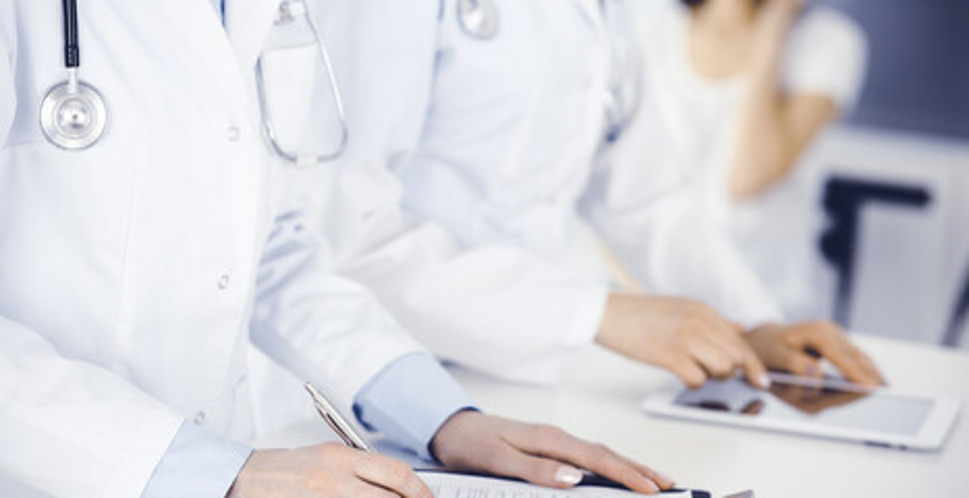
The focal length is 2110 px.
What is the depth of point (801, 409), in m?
1.755
